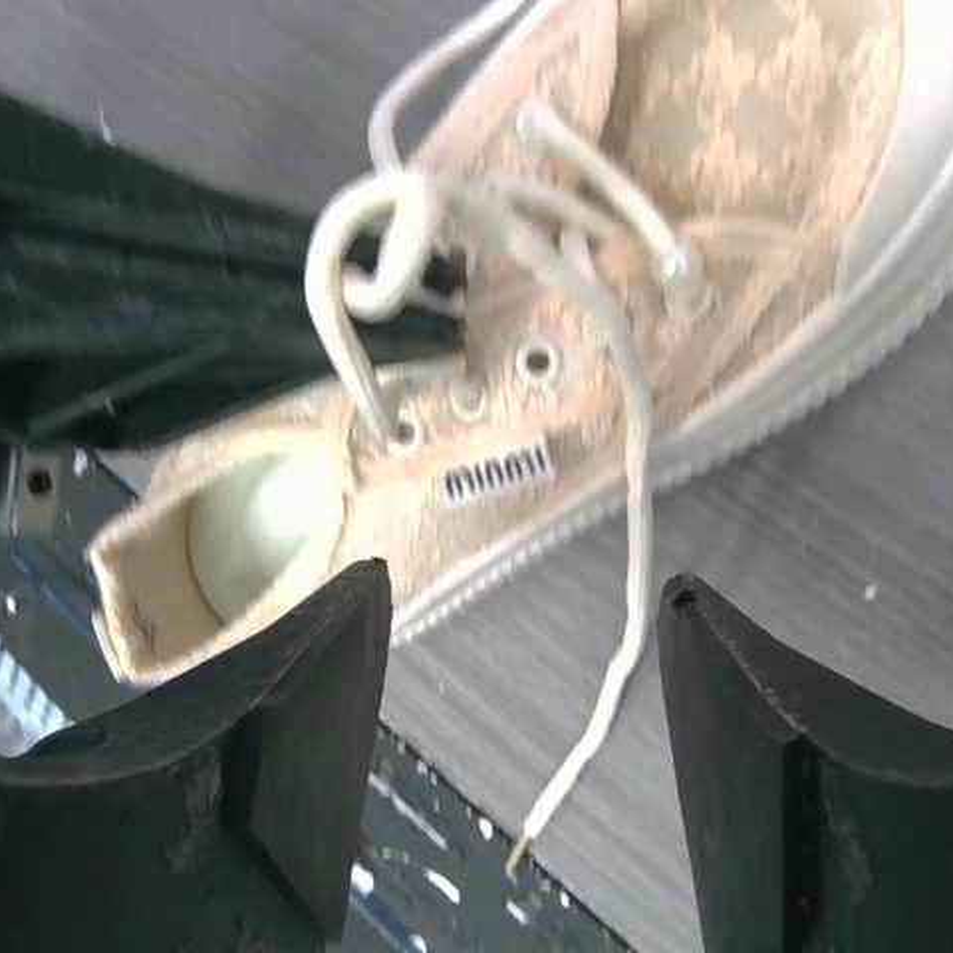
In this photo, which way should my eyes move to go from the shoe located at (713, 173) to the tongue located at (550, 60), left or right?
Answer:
left
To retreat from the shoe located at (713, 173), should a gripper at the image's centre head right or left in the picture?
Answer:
left
